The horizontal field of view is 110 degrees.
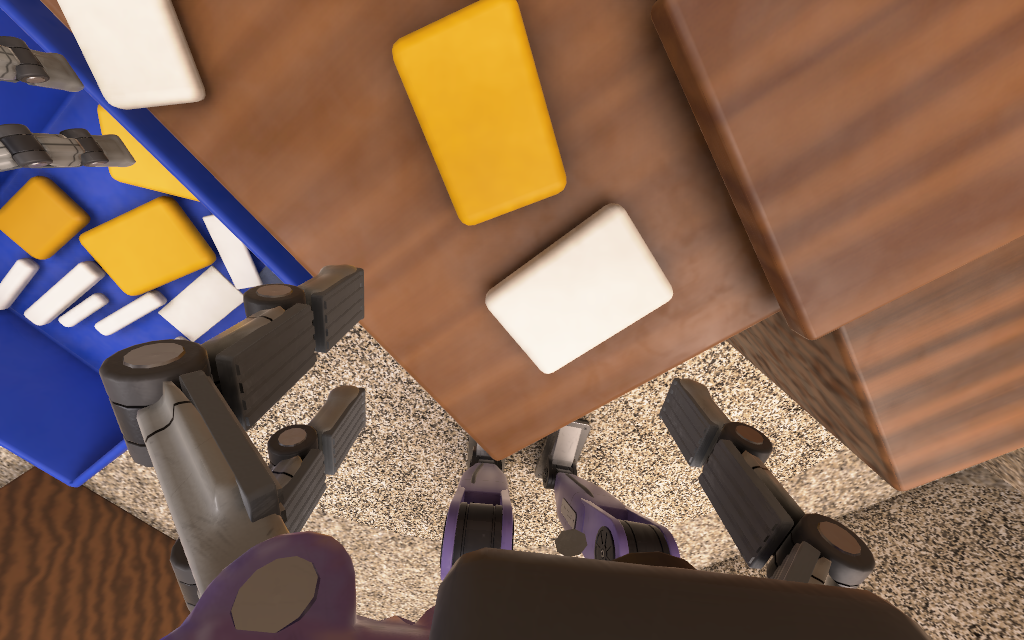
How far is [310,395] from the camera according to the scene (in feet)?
2.95

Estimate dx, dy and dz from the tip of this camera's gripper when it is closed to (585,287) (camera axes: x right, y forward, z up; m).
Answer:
(0.059, 0.149, 0.051)

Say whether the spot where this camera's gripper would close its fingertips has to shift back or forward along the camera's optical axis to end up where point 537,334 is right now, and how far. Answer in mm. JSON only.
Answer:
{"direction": "forward", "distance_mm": 168}

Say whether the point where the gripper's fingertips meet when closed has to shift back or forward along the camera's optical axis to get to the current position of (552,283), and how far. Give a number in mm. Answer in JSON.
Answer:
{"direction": "forward", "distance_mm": 148}

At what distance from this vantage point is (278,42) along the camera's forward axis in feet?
0.84

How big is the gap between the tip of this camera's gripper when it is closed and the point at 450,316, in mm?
203

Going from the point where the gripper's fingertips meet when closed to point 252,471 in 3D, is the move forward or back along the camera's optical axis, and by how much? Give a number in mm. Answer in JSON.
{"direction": "back", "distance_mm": 101}

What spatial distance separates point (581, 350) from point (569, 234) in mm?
105

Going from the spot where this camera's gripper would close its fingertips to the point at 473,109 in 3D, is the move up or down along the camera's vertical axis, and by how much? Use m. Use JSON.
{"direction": "up", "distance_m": 0.169}

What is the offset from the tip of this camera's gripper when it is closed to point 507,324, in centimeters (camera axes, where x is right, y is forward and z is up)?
(-0.7, 16.5, 1.9)

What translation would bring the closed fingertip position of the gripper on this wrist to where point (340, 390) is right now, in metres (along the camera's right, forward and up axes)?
(-0.074, -0.003, -0.006)

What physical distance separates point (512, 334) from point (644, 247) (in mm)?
133

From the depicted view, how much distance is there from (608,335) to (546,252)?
94 mm

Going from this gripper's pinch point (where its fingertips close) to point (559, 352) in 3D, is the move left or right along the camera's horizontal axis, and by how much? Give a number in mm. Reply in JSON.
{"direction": "right", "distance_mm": 40}

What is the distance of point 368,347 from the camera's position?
84.0 centimetres

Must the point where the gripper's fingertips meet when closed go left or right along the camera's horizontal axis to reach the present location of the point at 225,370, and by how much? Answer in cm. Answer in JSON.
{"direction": "left", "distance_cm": 6.2}

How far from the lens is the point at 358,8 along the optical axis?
24.8 cm

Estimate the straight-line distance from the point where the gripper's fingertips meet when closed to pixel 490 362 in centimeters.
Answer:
21.5

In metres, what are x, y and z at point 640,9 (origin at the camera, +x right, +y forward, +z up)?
(0.088, 0.247, 0.213)

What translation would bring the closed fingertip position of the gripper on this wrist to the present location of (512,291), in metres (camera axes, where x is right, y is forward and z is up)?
(-0.003, 0.151, 0.047)
